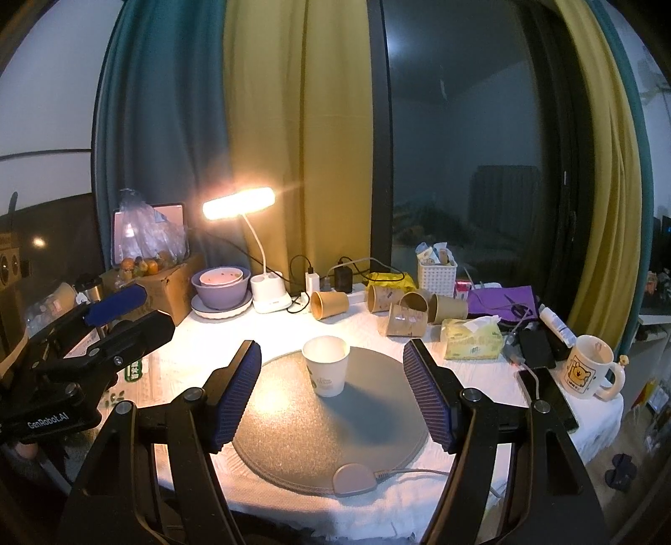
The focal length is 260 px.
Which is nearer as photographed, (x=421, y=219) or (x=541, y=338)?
(x=541, y=338)

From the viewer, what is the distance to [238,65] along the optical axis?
0.45m

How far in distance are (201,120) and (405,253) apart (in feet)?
2.40

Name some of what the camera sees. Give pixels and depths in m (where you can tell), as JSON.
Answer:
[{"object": "lit desk lamp", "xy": [239, 203], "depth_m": 0.498}, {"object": "purple bowl", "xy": [219, 289], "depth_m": 0.589}, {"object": "tissue pack", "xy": [472, 338], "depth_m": 0.421}, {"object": "white cloth", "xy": [201, 356], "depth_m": 0.461}, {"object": "round grey mat", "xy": [294, 440], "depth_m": 0.296}, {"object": "cartoon mug", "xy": [587, 369]}]

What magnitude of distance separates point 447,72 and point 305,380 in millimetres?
973

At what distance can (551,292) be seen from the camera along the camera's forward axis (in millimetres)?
832

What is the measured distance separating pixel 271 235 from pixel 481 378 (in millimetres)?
586

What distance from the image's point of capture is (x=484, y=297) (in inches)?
23.16

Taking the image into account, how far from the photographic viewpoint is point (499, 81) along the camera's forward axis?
2.021 feet

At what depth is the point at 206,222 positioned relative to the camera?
2.247 ft

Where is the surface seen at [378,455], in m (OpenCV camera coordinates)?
(0.060, 0.232, 0.269)

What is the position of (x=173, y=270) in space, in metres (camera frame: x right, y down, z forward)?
(-0.393, -0.009, 0.554)

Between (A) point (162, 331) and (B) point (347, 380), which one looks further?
(B) point (347, 380)

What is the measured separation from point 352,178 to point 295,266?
285 mm

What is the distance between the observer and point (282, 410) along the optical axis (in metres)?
0.35

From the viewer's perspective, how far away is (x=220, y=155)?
1.833 feet

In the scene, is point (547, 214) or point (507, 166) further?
point (547, 214)

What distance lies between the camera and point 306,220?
2.181 feet
